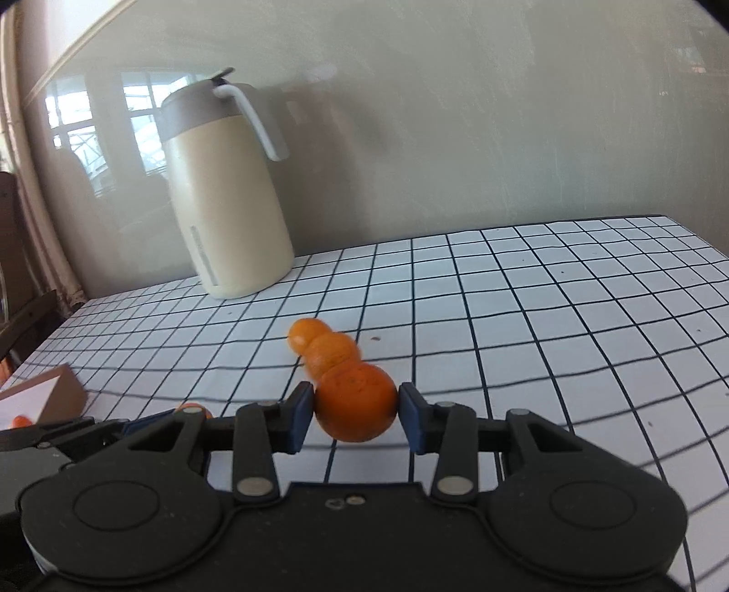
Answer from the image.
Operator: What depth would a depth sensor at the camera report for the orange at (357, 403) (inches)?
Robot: approximately 4.9 inches
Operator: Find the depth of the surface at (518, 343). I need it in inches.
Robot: approximately 9.0 inches
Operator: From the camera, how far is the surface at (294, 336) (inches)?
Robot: approximately 10.2 inches
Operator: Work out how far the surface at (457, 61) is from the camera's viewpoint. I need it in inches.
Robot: approximately 13.4 inches
